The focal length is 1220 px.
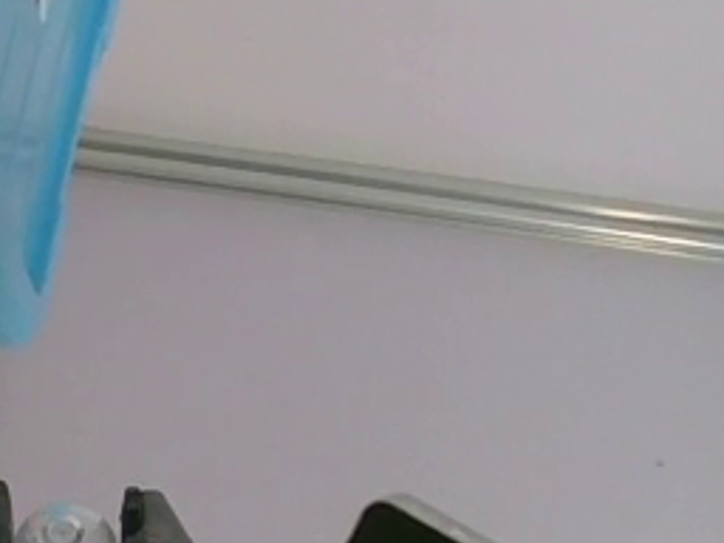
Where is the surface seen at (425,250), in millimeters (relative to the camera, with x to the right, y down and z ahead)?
(45, -16, 1015)

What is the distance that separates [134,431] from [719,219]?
485 millimetres

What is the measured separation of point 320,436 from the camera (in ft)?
3.071

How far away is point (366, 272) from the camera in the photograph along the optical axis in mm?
998

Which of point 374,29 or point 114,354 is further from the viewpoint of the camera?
point 114,354

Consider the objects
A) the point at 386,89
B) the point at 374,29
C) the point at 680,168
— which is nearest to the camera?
the point at 374,29

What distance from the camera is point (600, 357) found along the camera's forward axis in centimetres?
99.8

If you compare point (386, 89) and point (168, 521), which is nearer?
point (168, 521)

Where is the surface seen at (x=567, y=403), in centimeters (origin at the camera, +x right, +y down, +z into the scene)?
(14.9, 10.2, 97.8)

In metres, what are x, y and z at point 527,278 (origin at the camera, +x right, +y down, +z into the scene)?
(0.123, 0.008, 1.017)

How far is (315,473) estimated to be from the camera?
3.026ft

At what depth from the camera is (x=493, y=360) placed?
0.984 metres

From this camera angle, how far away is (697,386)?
1.000m

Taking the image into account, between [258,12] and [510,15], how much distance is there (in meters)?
0.160

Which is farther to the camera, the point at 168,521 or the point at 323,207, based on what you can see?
the point at 323,207

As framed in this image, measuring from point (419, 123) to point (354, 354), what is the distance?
0.182m

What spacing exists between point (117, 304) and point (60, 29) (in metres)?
0.501

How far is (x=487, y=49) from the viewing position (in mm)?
861

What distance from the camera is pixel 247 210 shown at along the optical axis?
100.8 cm

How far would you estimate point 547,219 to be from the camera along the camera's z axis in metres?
1.019

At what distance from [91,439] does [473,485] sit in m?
0.288

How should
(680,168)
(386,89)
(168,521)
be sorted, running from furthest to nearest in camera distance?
(680,168)
(386,89)
(168,521)

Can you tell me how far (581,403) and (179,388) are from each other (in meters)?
0.305
